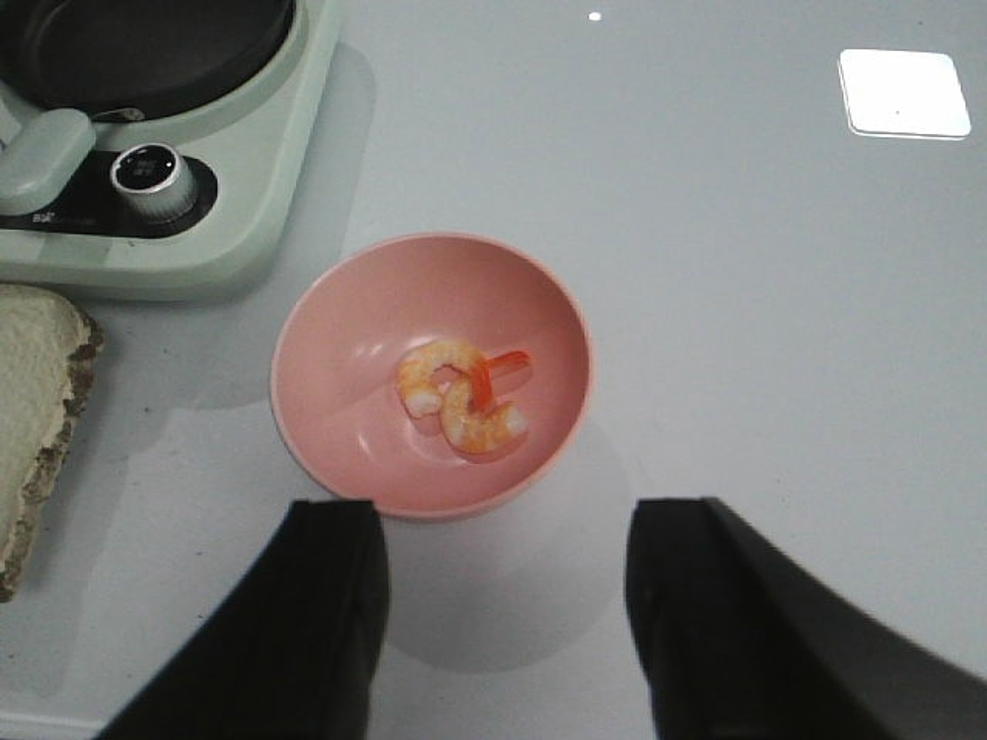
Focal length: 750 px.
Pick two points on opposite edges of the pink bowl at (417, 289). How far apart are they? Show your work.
Actual size ≈ 13.4 cm
Edges: (272, 376), (591, 376)
Size in pixels = 591 − 272 = 319 px
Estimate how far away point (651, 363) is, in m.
0.380
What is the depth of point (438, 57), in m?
0.497
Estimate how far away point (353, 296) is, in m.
0.353
